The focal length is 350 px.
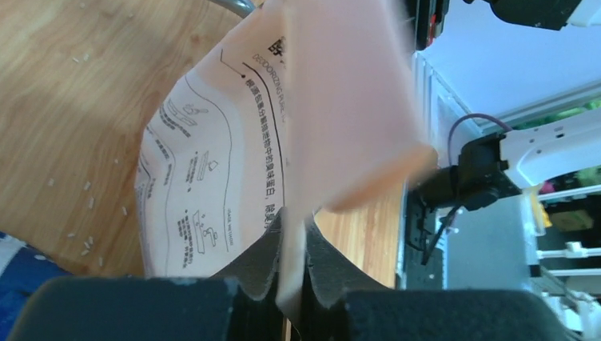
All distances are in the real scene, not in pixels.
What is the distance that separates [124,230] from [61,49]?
153mm

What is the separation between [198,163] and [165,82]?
0.16m

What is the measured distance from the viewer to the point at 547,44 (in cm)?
64.9

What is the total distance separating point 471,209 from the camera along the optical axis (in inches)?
19.72

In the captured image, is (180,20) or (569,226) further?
(569,226)

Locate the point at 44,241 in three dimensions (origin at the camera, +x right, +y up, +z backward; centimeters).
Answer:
(-17.7, -4.9, -23.3)

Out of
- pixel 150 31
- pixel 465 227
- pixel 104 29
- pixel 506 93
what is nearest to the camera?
pixel 104 29

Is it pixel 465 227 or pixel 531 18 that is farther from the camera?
pixel 465 227

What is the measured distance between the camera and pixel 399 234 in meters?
0.51

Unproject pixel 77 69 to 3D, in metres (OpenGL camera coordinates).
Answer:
(-0.180, 0.081, -0.274)

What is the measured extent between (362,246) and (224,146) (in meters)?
0.31

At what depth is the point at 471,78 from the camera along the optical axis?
75.0 cm

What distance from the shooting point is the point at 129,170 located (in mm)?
282

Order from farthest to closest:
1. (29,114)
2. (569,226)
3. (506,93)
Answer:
(569,226) > (506,93) > (29,114)

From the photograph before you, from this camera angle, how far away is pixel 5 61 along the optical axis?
0.24 metres

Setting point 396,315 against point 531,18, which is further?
point 531,18

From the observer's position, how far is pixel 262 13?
17.5 cm

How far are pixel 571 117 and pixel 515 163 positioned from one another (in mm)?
79

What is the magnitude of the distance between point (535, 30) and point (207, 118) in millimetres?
685

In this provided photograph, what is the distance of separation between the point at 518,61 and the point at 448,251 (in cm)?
41.3

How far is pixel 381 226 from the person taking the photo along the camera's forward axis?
1.608 ft

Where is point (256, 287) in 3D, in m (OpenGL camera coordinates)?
(-0.009, -0.024, -0.070)

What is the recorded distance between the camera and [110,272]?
0.833 feet
